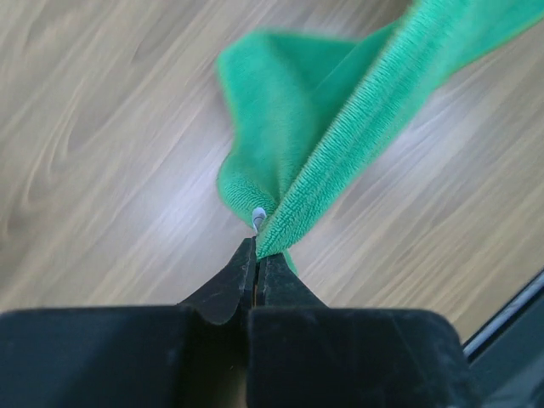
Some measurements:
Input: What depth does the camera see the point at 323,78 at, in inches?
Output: Around 9.9 inches.
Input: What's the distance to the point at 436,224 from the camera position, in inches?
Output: I'd estimate 11.8 inches.
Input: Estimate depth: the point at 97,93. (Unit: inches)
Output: The depth is 10.8 inches.
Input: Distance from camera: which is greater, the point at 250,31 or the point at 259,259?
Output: Probably the point at 250,31.
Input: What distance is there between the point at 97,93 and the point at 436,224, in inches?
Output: Straight line: 12.4 inches.
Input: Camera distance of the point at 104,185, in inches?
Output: Approximately 11.3 inches.
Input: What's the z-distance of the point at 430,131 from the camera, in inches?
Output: Somewhere near 11.2 inches.
